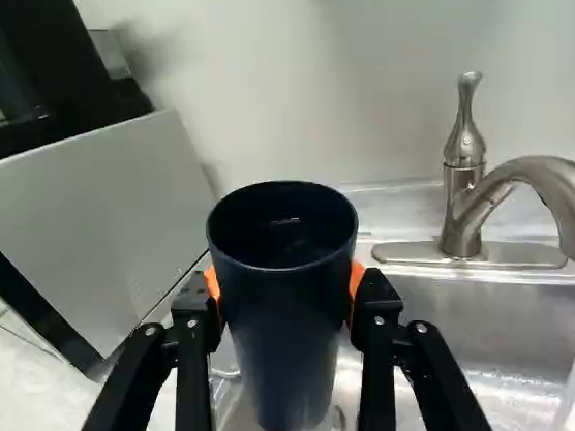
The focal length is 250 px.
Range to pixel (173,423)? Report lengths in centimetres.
about 29.3 centimetres

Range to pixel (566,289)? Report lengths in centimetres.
about 32.3 centimetres

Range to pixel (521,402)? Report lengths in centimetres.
about 38.1 centimetres

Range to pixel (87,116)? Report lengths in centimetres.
about 37.0 centimetres

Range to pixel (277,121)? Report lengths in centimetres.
about 50.2 centimetres

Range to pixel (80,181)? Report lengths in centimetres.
about 33.6 centimetres

